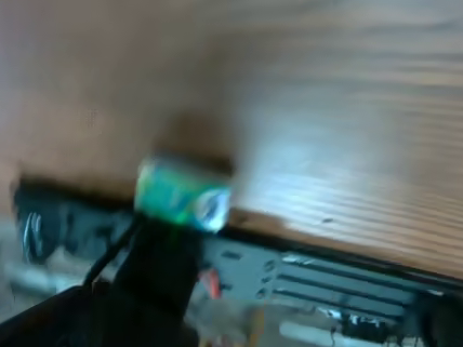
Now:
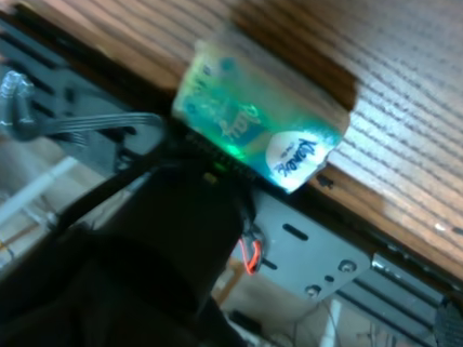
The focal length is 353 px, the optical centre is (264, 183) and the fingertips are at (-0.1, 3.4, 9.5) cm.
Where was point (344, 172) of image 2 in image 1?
[248, 209]
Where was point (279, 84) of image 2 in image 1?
[187, 169]
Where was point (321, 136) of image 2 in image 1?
[220, 190]
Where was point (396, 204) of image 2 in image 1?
[286, 218]
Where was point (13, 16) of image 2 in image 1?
[23, 182]
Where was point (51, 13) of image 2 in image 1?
[48, 173]
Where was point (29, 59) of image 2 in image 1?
[41, 203]
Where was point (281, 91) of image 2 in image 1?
[189, 172]
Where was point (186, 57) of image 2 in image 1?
[135, 174]
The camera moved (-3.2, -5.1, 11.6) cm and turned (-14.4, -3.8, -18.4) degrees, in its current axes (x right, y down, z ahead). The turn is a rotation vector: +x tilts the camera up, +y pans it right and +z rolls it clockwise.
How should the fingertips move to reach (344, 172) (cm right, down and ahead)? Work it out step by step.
Same point in image 1: (248, 209)
Lens distortion: small
Corrected for the turn = (248, 209) rotated by (14.4, 3.8, 18.4) degrees = (278, 118)
Parallax in x = 278 - 344 = -66 px
Pixels from centre = 278 - 264 = 14 px
Depth = (focal length * move right - pixels from centre * move ahead) / parallax = (353 * (-3.2) - 14 * 11.6) / (-66) = (-1129.6 - 162.4) / (-66) = -1292 / (-66) = 19.6 cm
Right of the camera = (x - centre x) * depth / focal length = (344 - 264) * 19.6 / 353 = 4.4 cm
Down from the camera = (y - centre y) * depth / focal length = (172 - 183) * 19.6 / 353 = -0.6 cm
From the fingertips = (right, down, depth) - fingertips = (4.4, -0.6, 19.6) - (-0.1, 3.4, 9.5) = (4.5, -4.0, 10.1) cm
Between the fingers? no
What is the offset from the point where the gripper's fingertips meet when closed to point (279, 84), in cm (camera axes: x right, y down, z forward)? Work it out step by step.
Same point in image 1: (187, 169)
Lens distortion: small
Corrected for the turn = (187, 169) rotated by (14.4, 3.8, 18.4) degrees = (231, 58)
Parallax in x = 231 - 279 = -48 px
Pixels from centre = 231 - 264 = -33 px
Depth = (focal length * move right - pixels from centre * move ahead) / parallax = (353 * (-3.2) - (-33) * 11.6) / (-48) = (-1129.6 - (-382.8)) / (-48) = -746.8 / (-48) = 15.6 cm
Right of the camera = (x - centre x) * depth / focal length = (279 - 264) * 15.6 / 353 = 0.7 cm
Down from the camera = (y - centre y) * depth / focal length = (84 - 183) * 15.6 / 353 = -4.4 cm
From the fingertips = (right, down, depth) - fingertips = (0.7, -4.4, 15.6) - (-0.1, 3.4, 9.5) = (0.8, -7.8, 6.1) cm
Between the fingers? no
